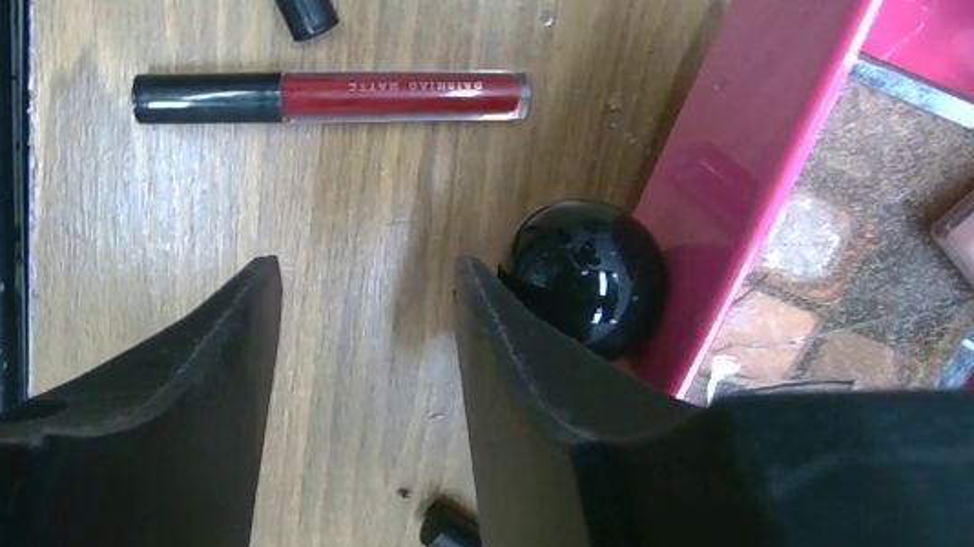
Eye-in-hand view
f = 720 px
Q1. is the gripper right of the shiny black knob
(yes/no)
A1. no

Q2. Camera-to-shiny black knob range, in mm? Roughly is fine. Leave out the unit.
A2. 121

